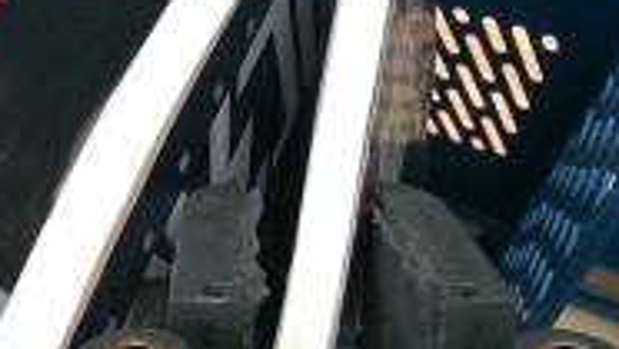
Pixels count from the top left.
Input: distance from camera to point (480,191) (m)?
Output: 0.36 meters.
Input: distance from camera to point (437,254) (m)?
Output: 0.08 meters.
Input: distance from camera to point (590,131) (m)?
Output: 0.24 meters.
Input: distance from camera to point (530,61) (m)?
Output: 0.28 meters.
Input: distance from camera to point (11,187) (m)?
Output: 0.20 meters.
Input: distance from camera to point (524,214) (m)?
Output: 0.33 meters.
